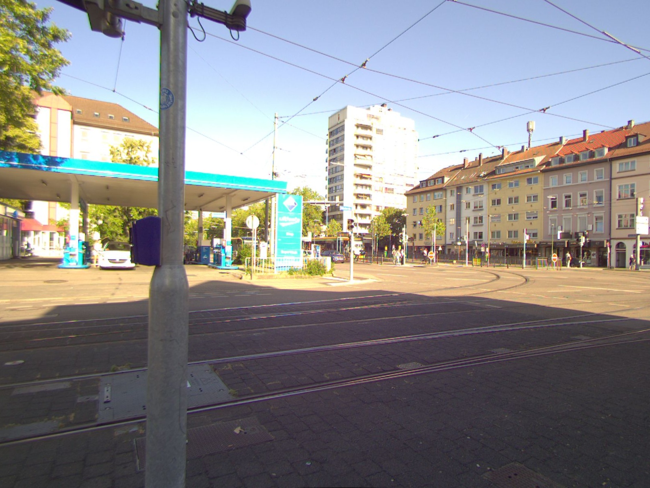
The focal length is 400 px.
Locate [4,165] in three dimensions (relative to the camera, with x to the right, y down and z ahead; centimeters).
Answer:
(-1469, -344, 1914)

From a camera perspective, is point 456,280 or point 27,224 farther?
point 27,224

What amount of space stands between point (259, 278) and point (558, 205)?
5745cm

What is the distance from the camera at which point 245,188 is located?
24.6 metres

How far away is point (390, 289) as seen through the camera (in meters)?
13.3

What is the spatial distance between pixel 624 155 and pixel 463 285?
2049 inches

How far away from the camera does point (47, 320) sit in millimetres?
7390

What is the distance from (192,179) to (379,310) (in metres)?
16.4

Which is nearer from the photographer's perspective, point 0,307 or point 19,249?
point 0,307

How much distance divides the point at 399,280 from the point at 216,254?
13.9 metres

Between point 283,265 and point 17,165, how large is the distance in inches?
496

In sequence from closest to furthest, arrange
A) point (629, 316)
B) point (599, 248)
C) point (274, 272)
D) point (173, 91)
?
point (173, 91), point (629, 316), point (274, 272), point (599, 248)

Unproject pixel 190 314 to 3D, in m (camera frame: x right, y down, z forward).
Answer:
(-2.62, 1.33, 7.92)

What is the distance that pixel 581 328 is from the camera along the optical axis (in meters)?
6.86

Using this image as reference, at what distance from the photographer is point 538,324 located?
720 centimetres

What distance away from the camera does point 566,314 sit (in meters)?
8.47

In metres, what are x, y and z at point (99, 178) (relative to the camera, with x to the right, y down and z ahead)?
(-12.12, -3.39, 22.20)

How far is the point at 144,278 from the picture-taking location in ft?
55.0

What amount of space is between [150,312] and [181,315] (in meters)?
0.93

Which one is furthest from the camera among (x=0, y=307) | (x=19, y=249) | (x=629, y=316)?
(x=19, y=249)

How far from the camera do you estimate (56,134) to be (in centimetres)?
5027

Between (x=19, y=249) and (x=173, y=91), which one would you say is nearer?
(x=173, y=91)

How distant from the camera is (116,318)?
7455mm
